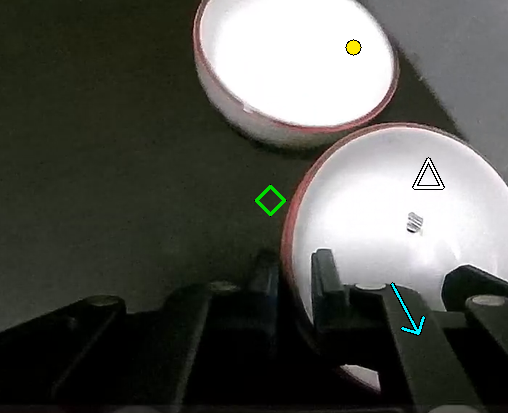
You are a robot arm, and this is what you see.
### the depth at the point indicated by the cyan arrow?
0.088 m

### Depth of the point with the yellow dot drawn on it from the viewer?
0.227 m

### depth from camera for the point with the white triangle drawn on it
0.189 m

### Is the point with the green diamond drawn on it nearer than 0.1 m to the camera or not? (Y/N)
N

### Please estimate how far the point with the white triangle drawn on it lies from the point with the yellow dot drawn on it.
0.072 m

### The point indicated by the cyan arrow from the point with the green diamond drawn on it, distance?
0.141 m

